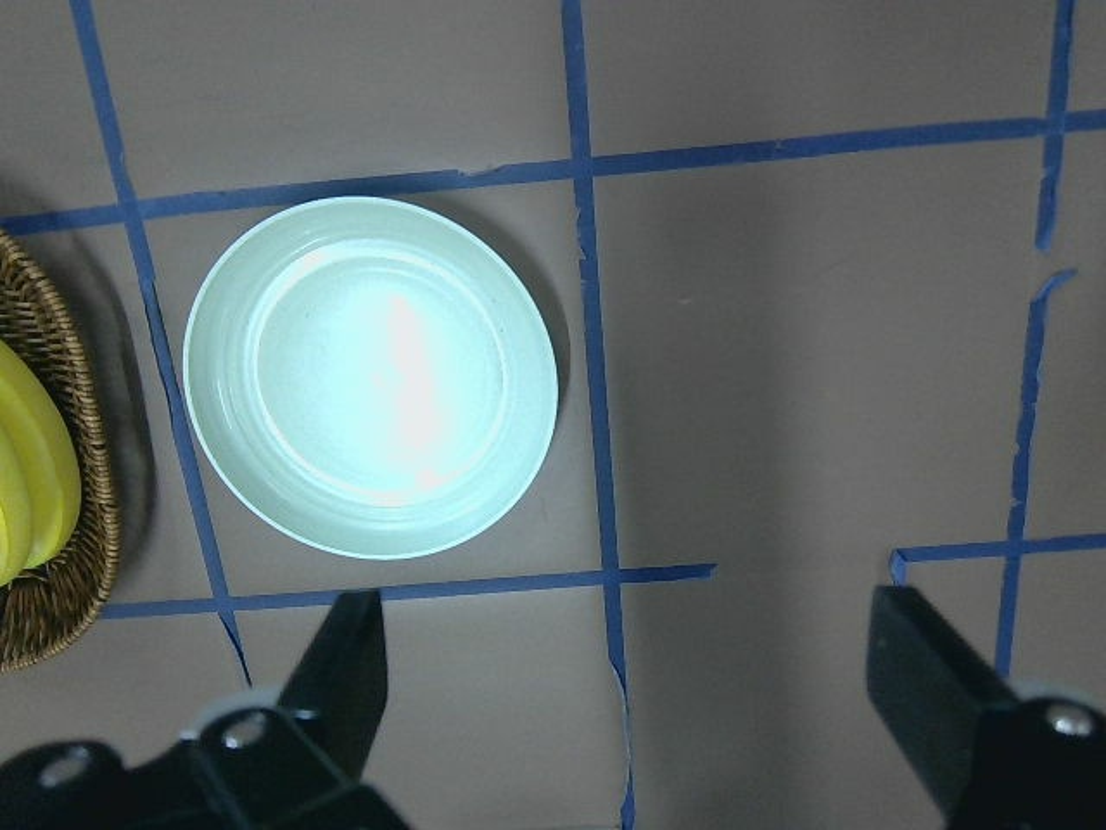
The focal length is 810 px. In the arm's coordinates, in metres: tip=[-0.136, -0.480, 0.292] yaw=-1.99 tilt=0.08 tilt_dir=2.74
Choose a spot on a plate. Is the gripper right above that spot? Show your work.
Plate: pixel (368, 372)
Where the gripper would land: (598, 331)
Error right in the image: about -0.126 m
Error up in the image: about -0.019 m
Image right, in the arm's axes = (cos(yaw), sin(yaw)) = (cos(-1.99), sin(-1.99)) = (-0.407, -0.913)
Image up, in the arm's axes = (-sin(yaw), cos(yaw)) = (0.913, -0.407)
Move = error right * image right + error up * image up = -0.126 * (-0.407, -0.913) + (-0.019) * (0.913, -0.407) = (0.034, 0.123) m
Goal = tip + move = (-0.136, -0.480) + (0.034, 0.123) = (-0.102, -0.357) m
Distance to move = sqrt(0.034^2 + 0.123^2) = 0.128 m
Lined up (within 0.02 m)? 0.128 >= 0.02, so no
